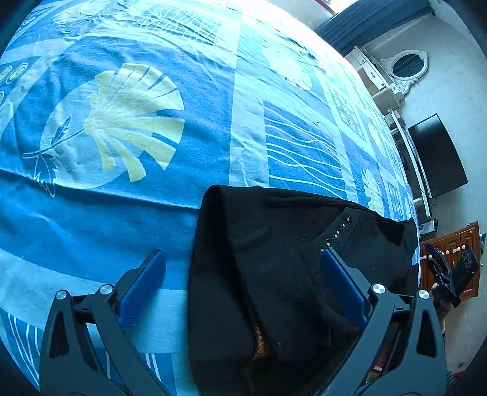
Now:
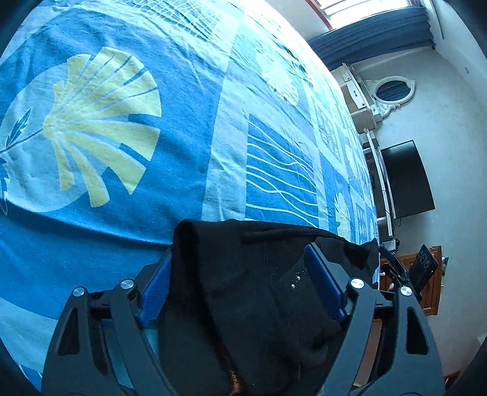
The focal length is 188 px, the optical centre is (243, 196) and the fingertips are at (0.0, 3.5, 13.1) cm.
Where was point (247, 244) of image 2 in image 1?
[272, 208]
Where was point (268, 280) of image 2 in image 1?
[295, 242]
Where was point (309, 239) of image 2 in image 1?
[336, 209]
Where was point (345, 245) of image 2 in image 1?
[378, 219]
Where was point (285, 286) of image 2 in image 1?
[313, 250]
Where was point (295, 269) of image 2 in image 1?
[324, 236]
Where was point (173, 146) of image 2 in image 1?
[197, 131]
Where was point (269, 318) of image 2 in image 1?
[297, 279]
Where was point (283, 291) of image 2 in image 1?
[311, 254]
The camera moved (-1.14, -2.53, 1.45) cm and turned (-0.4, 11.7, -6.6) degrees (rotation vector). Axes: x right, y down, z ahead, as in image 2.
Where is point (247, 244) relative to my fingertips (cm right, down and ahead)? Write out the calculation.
Same point in image 1: (272, 208)
Lens distortion: small
Corrected for the turn = (272, 208) rotated by (0.4, -11.7, 6.6) degrees = (232, 208)
Disparity in y = 208 - 244 = -36 px
Pixels from centre = 208 - 196 = 12 px
Depth = (focal length * move down - pixels from centre * move ahead) / disparity = (188 * (-2.53) - 12 * 1.45) / (-36) = (-475.64 - 17.4) / (-36) = -493.04 / (-36) = 13.7 cm
Right of the camera = (x - centre x) * depth / focal length = (247 - 243) * 13.7 / 188 = 0.3 cm
Down from the camera = (y - centre y) * depth / focal length = (244 - 196) * 13.7 / 188 = 3.5 cm
Offset = (right, down, depth) - fingertips = (0.3, 3.5, 13.7) - (0.0, 3.5, 13.1) = (0.3, 0.0, 0.6) cm
Between the fingers? maybe
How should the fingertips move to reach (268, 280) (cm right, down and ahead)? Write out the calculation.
Same point in image 1: (295, 242)
Lens distortion: too large to triangulate
Estimated depth: about 14.3 cm
Right of the camera: about 2.1 cm
Down from the camera: about 6.9 cm
Offset = (right, down, depth) - fingertips = (2.1, 6.9, 14.3) - (0.0, 3.5, 13.1) = (2.1, 3.4, 1.2) cm
Between the fingers? no
